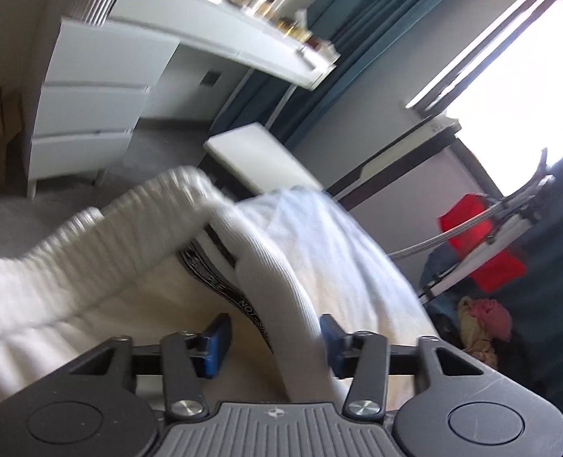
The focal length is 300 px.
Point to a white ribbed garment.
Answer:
[257,257]

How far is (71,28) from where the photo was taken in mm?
452

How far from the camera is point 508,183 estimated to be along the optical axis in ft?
3.88

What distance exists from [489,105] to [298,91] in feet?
3.27

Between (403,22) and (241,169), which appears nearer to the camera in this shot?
(241,169)

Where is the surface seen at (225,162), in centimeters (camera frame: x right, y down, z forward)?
(-15.5, -18.6, 82.1)

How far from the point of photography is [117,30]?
55.1 centimetres

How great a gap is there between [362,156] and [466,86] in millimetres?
697

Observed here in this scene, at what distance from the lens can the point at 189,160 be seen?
1.45 m

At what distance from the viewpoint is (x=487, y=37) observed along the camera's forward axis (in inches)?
40.65

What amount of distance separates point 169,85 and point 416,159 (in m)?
1.18

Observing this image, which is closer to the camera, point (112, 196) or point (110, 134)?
point (110, 134)

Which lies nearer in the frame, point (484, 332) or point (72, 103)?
point (72, 103)

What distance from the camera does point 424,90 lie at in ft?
4.19

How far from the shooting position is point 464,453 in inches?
1.51

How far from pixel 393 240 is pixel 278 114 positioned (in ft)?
2.87

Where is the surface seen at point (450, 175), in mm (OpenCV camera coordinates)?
(789, -261, 1248)

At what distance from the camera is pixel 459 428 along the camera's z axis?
0.149ft
